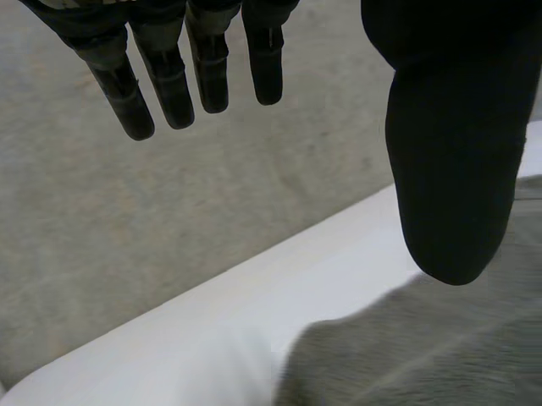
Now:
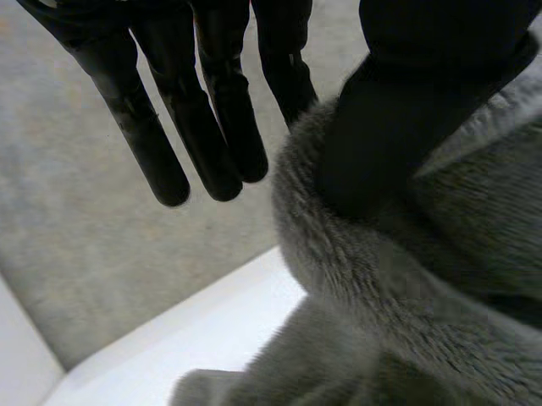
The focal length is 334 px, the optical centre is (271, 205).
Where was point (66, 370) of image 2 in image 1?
[7, 388]
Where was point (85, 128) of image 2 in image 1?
[50, 113]
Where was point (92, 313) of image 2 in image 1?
[42, 322]
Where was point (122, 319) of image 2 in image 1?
[77, 329]
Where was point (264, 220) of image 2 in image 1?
[241, 230]
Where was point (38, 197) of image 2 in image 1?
out of view
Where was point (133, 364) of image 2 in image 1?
[97, 388]
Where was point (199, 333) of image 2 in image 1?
[176, 357]
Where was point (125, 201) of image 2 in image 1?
[92, 200]
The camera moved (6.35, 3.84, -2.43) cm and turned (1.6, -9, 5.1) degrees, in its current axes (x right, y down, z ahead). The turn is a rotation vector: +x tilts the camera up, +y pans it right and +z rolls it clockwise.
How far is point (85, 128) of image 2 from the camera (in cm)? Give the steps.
Same point in image 1: (50, 113)
Lens distortion: small
Without the rotation = (50, 113) rotated by (-1.6, 9, -5.1) degrees = (114, 146)
Parallax in x = 114 - 85 = 29 px
Pixels from centre = 114 - 271 = -157 px
Depth = (focal length × move right - pixels from centre × move ahead) / parallax = (334 × 6.35 - (-157) × (-2.43)) / 29 = (2120.9 - 381.51) / 29 = 1739.39 / 29 = 60.0 cm
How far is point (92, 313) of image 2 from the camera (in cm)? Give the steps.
Same point in image 1: (42, 322)
Lens distortion: small
Without the rotation = (42, 322) rotated by (-1.6, 9, -5.1) degrees = (121, 338)
Parallax in x = 121 - 92 = 29 px
Pixels from centre = 121 - 271 = -150 px
Depth = (focal length × move right - pixels from centre × move ahead) / parallax = (334 × 6.35 - (-150) × (-2.43)) / 29 = (2120.9 - 364.5) / 29 = 1756.4 / 29 = 60.6 cm
